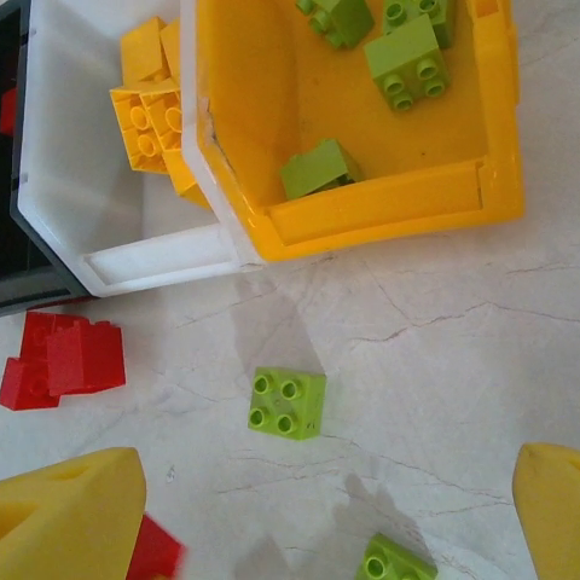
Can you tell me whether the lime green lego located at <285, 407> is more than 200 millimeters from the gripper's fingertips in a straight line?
no
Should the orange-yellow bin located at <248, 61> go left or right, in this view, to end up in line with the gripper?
right
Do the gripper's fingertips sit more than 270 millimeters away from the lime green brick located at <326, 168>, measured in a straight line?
no
